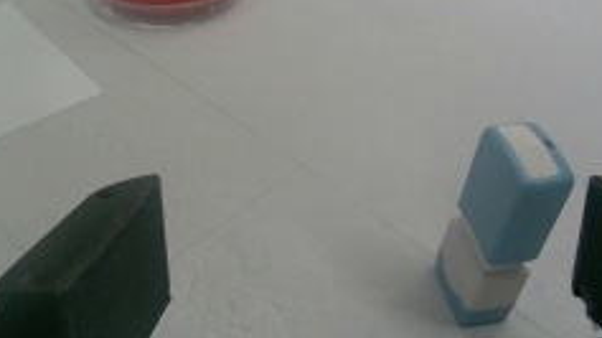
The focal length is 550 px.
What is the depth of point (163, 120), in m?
0.23
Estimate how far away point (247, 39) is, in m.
0.27
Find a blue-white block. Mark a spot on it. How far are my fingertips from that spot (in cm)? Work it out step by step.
Where the fingertips would meet: pixel (365, 209), depth ≈ 11.2 cm
Blue-white block: pixel (519, 184), depth ≈ 12.5 cm
Forward = object depth - fingertip depth = 12.5 - 11.2 = 1.3 cm
Right of the fingertips ≈ 3.6 cm
Down from the fingertips ≈ -0.5 cm
Distance = sqrt(forward^2 + right^2 + down^2) = sqrt(1.3^2 + 3.6^2 + (-0.5)^2) = 3.9 cm
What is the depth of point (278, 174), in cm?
20.7
